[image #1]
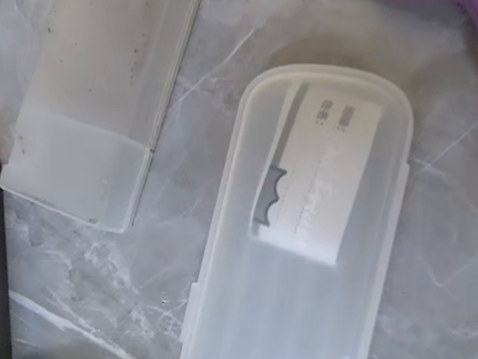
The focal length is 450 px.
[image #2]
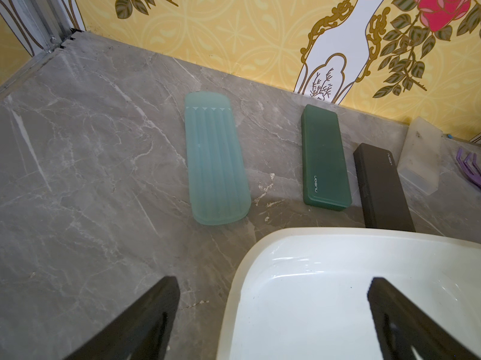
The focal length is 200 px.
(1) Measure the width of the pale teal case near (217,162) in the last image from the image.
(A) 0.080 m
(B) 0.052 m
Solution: A
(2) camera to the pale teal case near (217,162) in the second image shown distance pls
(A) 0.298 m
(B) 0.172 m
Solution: A
